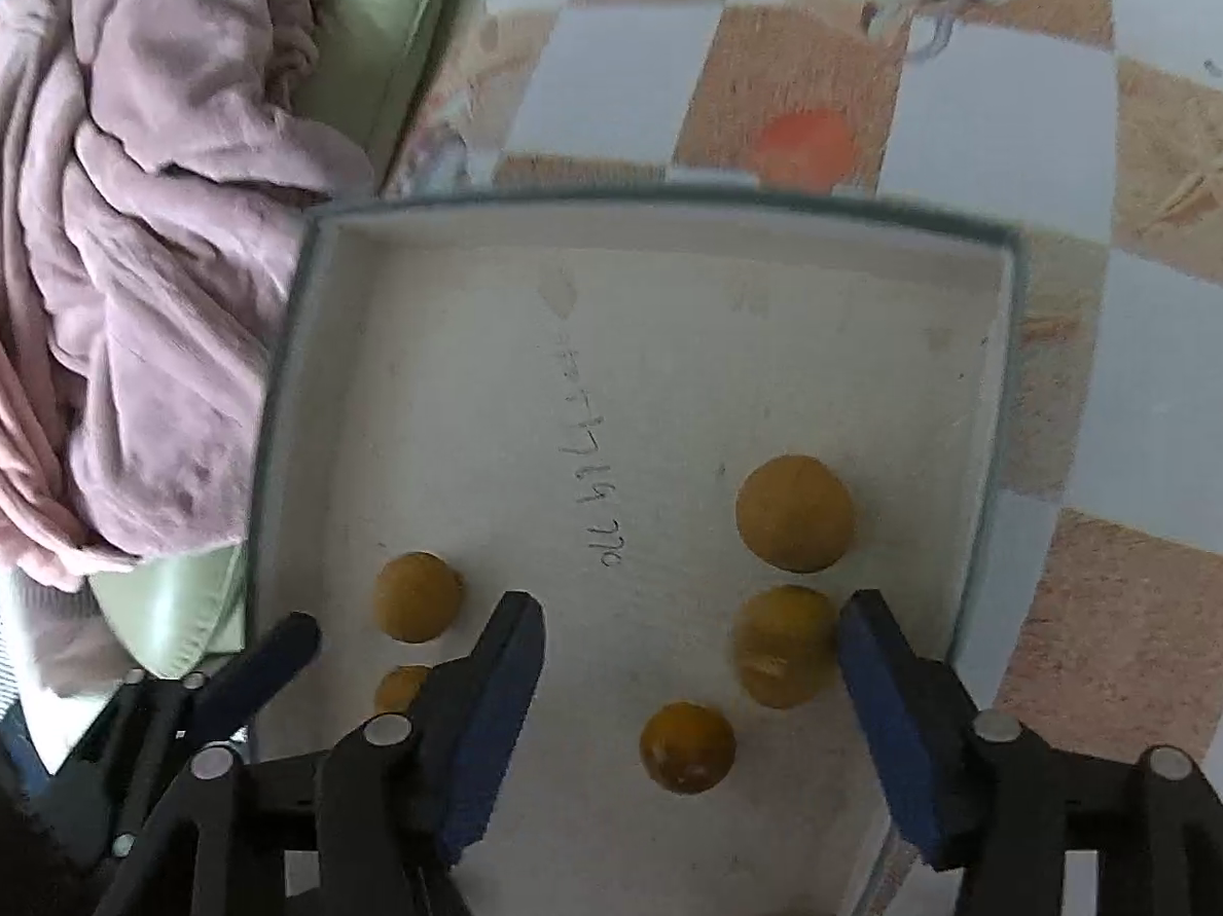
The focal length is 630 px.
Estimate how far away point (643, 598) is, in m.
0.16
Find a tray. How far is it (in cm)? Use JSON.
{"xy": [456, 340], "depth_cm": 18.7}
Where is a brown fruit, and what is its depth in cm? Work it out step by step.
Location: (793, 512)
Opposite edges: (753, 473), (838, 558)
Span in pixels = sqrt((838 - 753)**2 + (558 - 473)**2) = 120 px
Physical span ~ 2.6 cm
Distance from the camera = focal length * physical span / span in pixels = 630 * 2.6 / 120 = 13.7 cm
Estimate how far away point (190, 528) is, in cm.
42.1
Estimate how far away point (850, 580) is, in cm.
14.1
